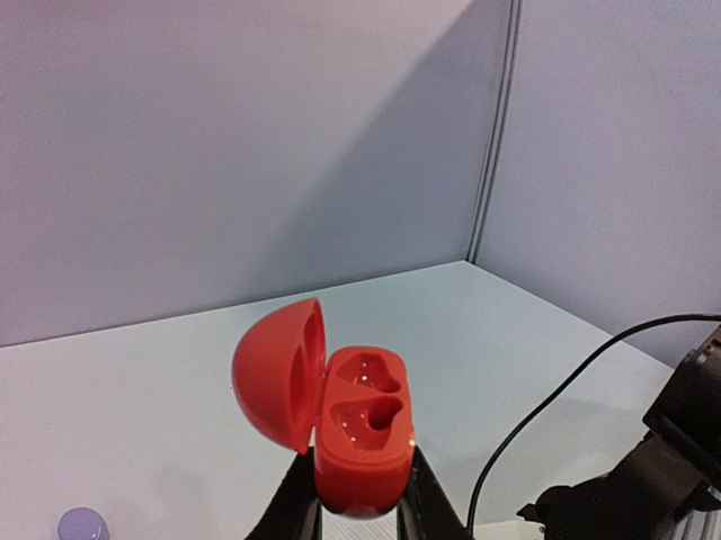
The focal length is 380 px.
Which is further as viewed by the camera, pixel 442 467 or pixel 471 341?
pixel 471 341

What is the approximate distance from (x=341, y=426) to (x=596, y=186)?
3.033ft

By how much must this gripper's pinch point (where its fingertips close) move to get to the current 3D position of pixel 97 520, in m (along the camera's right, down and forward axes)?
(-0.235, 0.179, 0.145)

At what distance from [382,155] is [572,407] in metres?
0.582

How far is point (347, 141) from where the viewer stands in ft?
2.260

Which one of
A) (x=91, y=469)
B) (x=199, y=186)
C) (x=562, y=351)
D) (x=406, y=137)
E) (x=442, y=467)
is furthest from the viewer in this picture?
(x=406, y=137)

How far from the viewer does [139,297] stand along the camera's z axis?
544mm

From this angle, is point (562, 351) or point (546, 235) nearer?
point (562, 351)

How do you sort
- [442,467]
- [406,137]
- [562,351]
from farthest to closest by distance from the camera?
[406,137] > [562,351] > [442,467]

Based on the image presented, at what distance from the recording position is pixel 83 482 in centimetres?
27.7

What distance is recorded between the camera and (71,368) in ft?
1.375

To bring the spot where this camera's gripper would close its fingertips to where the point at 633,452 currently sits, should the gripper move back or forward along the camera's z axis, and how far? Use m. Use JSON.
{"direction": "forward", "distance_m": 0.032}

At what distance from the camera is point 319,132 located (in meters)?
0.643

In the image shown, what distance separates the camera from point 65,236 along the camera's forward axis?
0.437 metres

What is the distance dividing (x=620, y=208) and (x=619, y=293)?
0.646 ft

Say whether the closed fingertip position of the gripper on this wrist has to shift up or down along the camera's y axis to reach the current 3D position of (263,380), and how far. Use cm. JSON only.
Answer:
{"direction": "up", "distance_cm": 3.1}

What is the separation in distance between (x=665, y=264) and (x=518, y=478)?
24.43 inches

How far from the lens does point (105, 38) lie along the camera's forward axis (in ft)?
1.216

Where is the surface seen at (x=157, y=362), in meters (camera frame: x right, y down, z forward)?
(-0.280, 0.137, 0.477)

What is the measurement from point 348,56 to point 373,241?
38.9 cm

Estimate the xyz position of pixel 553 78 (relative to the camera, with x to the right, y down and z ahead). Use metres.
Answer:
(0.494, -0.469, 0.799)

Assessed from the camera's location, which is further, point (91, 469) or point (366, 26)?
point (366, 26)

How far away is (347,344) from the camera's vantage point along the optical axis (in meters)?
0.596

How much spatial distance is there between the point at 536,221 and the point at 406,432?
96.9cm

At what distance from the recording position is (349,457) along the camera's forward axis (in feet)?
0.216

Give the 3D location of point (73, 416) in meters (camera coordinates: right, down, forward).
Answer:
(-0.340, 0.183, 0.349)

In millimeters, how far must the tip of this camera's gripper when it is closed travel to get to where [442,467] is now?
357
